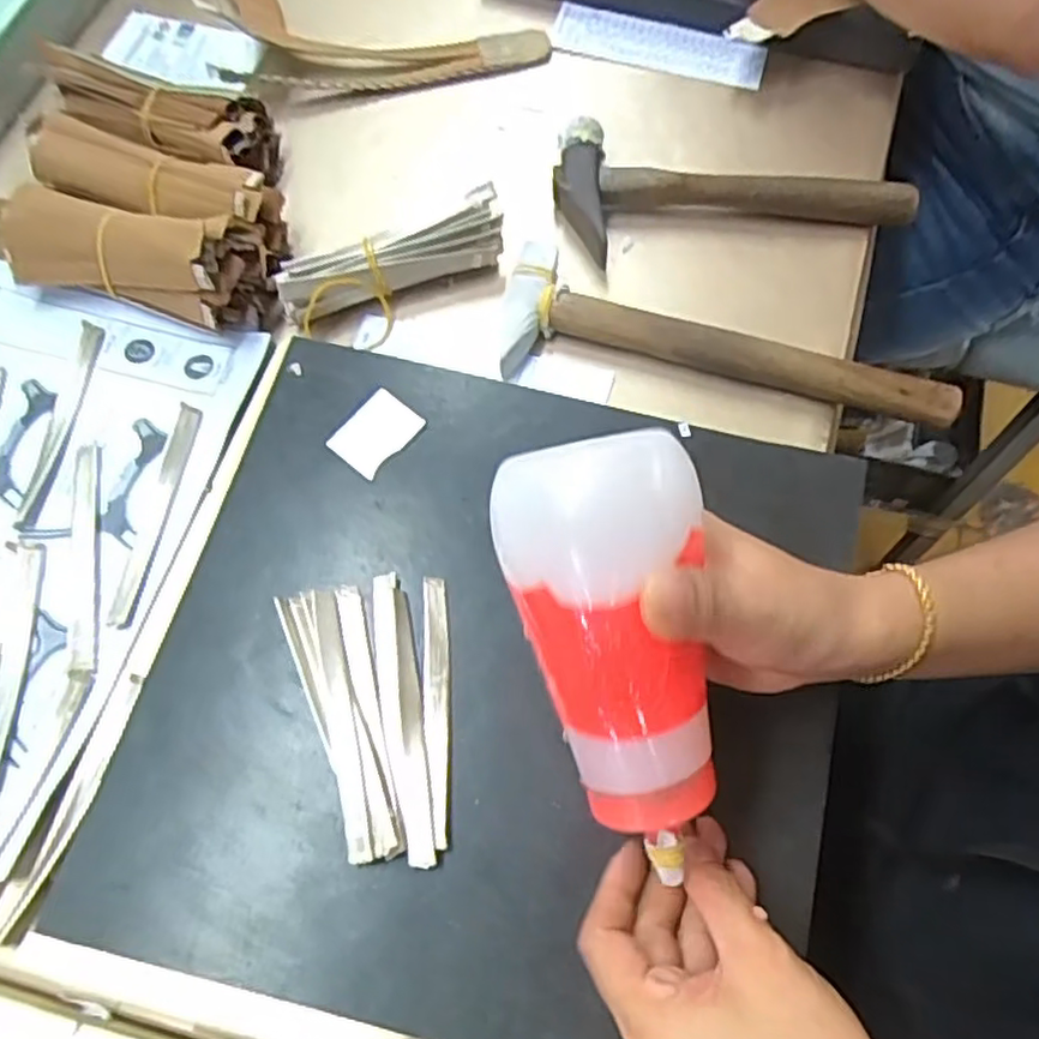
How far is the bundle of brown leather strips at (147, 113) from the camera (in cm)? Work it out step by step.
Edge pixels: (47, 78), (279, 145)
Physical size parallel to the image plane ≈ 14.1 cm
Size in pixels = √((279 - 47)² + (145 - 78)²) = 241 px
Focal length ≈ 780 px
Distance from the camera = focal length · physical size / size in pixels = 780 · 14.1 / 241 = 45.6 cm
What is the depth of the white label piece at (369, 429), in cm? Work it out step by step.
Edge pixels: (347, 464), (406, 405)
Physical size parallel to the image plane ≈ 4.2 cm
Size in pixels = √((406 - 347)² + (464 - 405)²) = 83 px
Distance from the camera = focal length · physical size / size in pixels = 780 · 4.2 / 83 = 39.5 cm
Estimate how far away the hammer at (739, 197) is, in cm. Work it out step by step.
Edge pixels: (560, 148), (912, 220)
Physical size parallel to the image plane ≈ 21.1 cm
Size in pixels = √((912 - 560)² + (220 - 148)²) = 359 px
Distance from the camera = focal length · physical size / size in pixels = 780 · 21.1 / 359 = 45.8 cm
